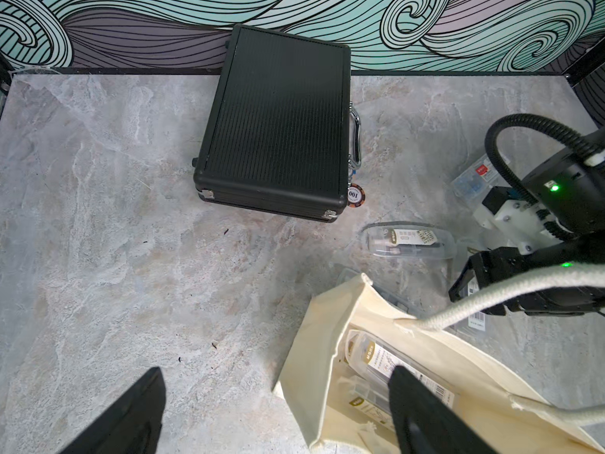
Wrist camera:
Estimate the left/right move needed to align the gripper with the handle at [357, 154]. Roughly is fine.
14 centimeters to the right
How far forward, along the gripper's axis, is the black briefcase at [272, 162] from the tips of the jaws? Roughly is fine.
29 centimeters
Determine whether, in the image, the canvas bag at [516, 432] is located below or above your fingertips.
below
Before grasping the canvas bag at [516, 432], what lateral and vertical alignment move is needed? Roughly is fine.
23 centimeters to the right, then 19 centimeters down
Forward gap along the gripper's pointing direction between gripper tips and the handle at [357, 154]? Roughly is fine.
39 centimeters
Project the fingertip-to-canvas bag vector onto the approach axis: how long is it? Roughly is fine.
8 centimeters
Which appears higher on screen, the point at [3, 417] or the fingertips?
the fingertips
